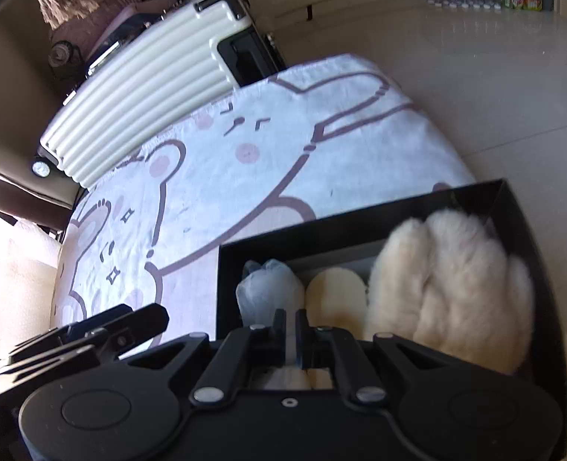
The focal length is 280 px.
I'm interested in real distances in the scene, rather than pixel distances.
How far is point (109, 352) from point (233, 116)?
0.365 meters

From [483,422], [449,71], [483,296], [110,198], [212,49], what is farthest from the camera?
[449,71]

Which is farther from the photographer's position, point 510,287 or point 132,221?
point 132,221

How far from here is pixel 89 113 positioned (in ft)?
1.234

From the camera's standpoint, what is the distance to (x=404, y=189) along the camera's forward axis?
0.753 feet

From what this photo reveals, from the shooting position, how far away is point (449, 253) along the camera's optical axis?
0.425 feet

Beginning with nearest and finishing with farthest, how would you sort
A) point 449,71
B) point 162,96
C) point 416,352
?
1. point 416,352
2. point 162,96
3. point 449,71

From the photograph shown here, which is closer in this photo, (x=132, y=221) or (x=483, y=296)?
(x=483, y=296)

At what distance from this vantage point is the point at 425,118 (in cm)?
26.9

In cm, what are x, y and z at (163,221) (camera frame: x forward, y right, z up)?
(34.1, -15.8, 1.3)

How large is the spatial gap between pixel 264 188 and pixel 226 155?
0.096 meters

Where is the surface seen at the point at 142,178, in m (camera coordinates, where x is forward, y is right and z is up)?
(0.421, -0.237, 0.091)

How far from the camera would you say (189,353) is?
0.073 m

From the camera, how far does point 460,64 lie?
52.0 centimetres

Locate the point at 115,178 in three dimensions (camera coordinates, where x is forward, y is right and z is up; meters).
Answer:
(0.464, -0.327, 0.106)

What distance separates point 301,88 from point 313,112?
0.223 ft

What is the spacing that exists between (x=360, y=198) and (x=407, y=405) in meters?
0.210

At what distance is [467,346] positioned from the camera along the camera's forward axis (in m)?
0.096

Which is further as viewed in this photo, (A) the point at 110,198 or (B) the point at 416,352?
(A) the point at 110,198

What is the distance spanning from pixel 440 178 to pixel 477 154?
0.282m

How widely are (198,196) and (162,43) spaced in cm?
25.8

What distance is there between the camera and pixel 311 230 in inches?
6.96

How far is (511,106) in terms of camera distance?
1.335 ft
